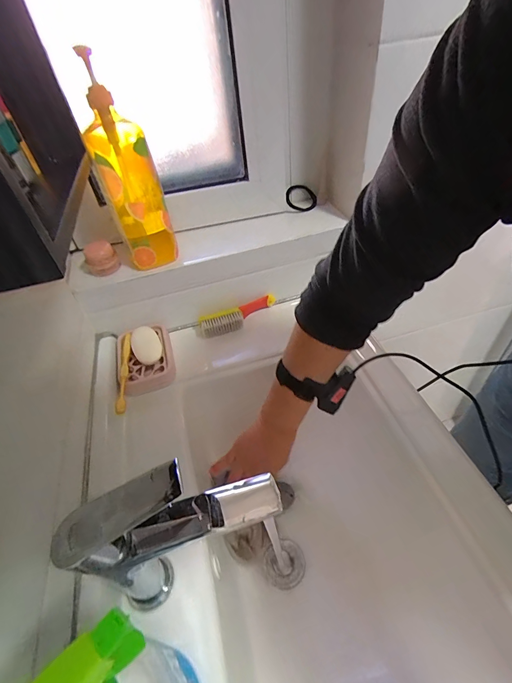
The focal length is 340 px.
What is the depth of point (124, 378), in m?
0.55
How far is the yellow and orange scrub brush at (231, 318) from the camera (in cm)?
65.6
